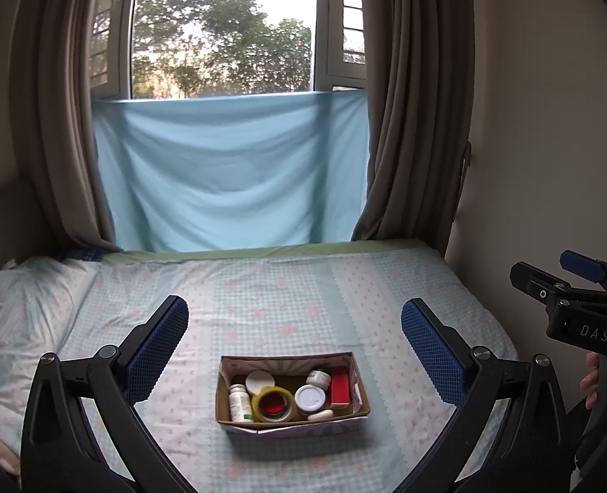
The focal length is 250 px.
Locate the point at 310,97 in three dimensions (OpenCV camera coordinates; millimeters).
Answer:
(32, -630, 942)

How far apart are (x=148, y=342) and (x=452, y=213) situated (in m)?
1.248

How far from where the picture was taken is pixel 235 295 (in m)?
0.819

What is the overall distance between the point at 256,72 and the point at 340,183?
0.643m

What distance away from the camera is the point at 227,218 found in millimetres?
1148

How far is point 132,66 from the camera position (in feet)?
2.363

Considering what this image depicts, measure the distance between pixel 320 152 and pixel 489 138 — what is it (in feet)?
2.532

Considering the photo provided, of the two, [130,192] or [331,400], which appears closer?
[331,400]

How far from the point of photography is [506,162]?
0.722 meters

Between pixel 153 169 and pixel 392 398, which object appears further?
pixel 153 169

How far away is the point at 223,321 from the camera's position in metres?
0.728

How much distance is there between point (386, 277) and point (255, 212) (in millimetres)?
649

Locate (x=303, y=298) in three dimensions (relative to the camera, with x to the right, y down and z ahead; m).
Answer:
(-0.001, 0.171, 0.825)

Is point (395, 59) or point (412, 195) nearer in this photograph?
point (395, 59)

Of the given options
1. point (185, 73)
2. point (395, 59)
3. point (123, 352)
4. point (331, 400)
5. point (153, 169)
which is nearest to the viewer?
point (123, 352)

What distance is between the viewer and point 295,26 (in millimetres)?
783

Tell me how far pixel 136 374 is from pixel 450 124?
1.212 meters

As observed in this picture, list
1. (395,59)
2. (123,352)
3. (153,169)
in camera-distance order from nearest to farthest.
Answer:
(123,352)
(395,59)
(153,169)

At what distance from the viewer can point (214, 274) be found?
0.889m

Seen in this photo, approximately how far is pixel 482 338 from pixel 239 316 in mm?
800

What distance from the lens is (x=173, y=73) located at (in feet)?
2.611

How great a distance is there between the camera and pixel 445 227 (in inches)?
43.09

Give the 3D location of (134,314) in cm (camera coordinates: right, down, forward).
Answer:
(-55.8, 24.1, 68.7)
